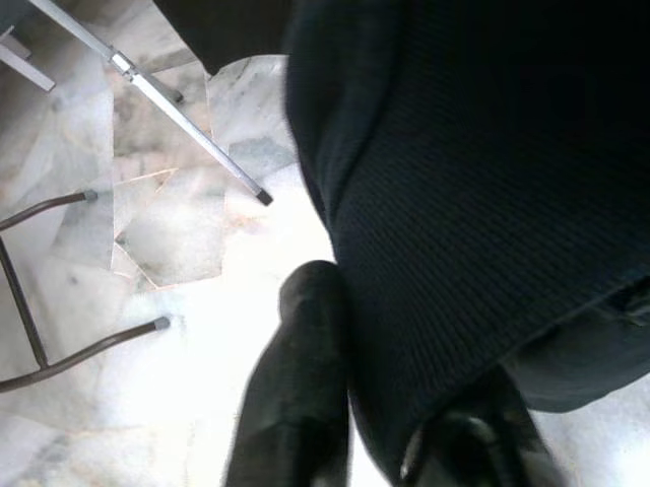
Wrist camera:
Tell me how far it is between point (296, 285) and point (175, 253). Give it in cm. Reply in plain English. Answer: Around 93.8 centimetres.
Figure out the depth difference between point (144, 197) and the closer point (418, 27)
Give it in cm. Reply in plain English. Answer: Estimated 97.5 centimetres.
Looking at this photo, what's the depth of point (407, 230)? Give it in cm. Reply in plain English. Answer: Depth: 6.6 centimetres.
